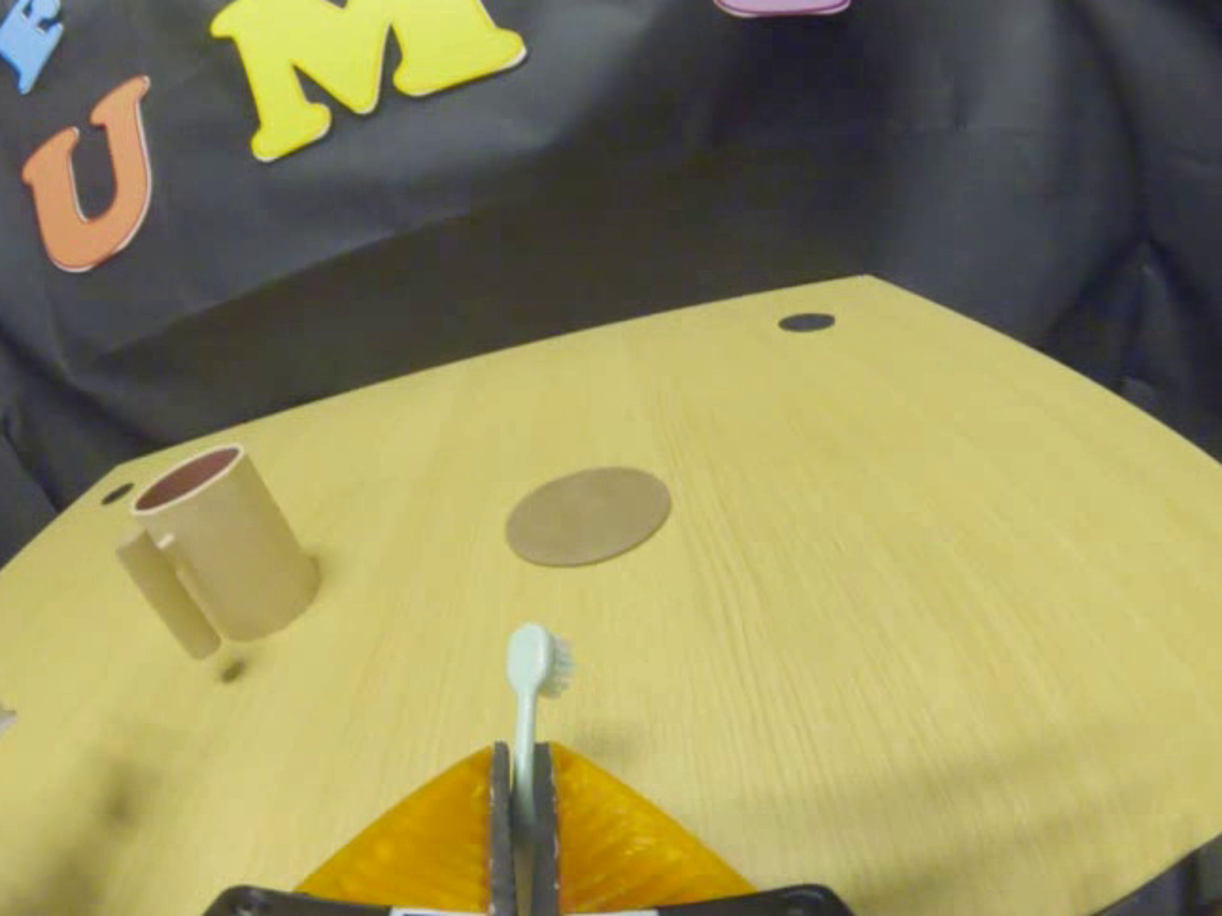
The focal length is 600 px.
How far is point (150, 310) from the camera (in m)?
0.68
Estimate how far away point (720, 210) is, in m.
0.55
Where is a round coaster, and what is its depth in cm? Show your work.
Location: (586, 516)
Edges: (506, 537), (669, 497)
Size in the image = sqrt((669 - 506)^2 + (537 - 497)^2) = 168 px
True size: about 9.5 cm
Depth = focal length * true size / size in the image = 600 * 9.5 / 168 = 33.9 cm
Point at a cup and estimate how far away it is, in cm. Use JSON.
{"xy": [227, 542], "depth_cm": 28.1}
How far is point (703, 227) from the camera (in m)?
0.56
